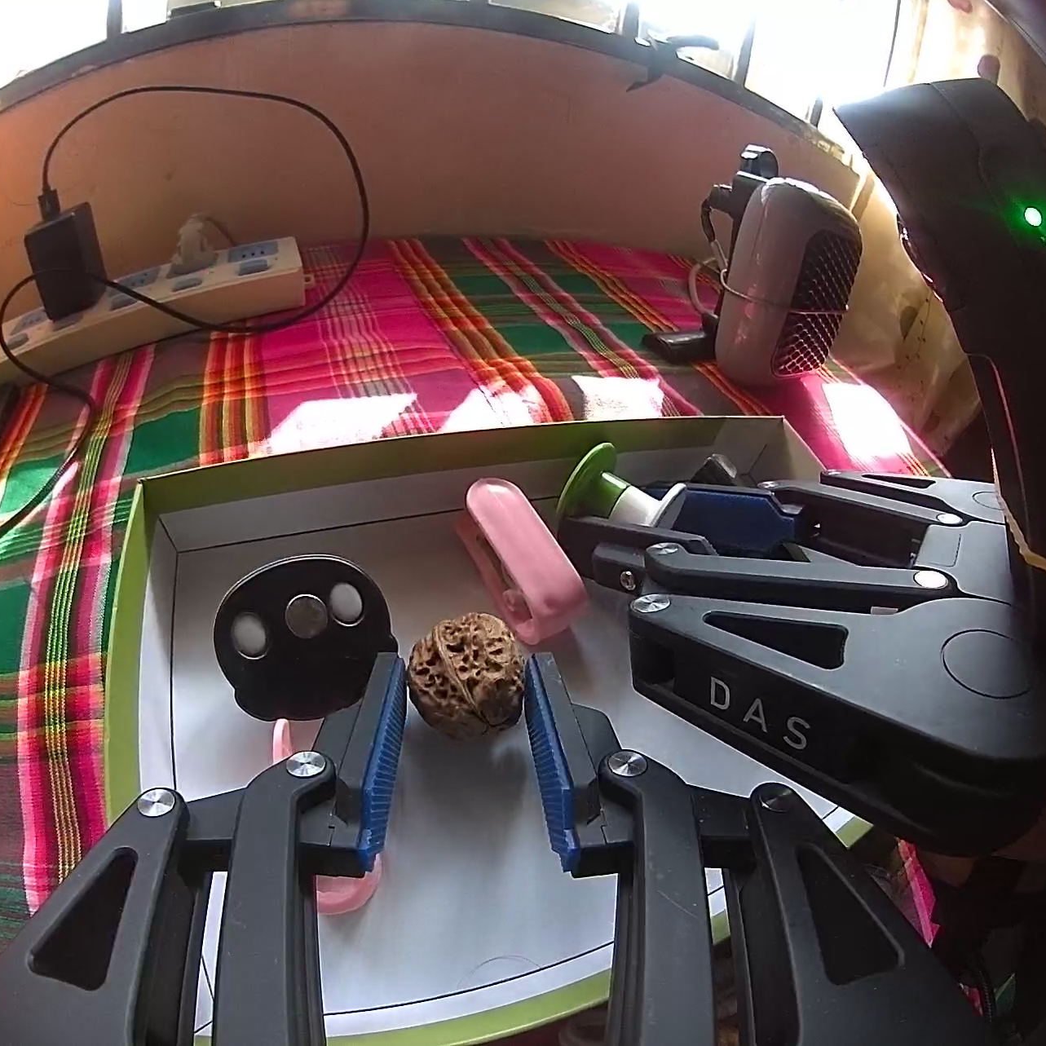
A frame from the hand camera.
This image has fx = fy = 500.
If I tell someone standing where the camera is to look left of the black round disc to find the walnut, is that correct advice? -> No.
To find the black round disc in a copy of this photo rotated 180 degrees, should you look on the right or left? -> Right.
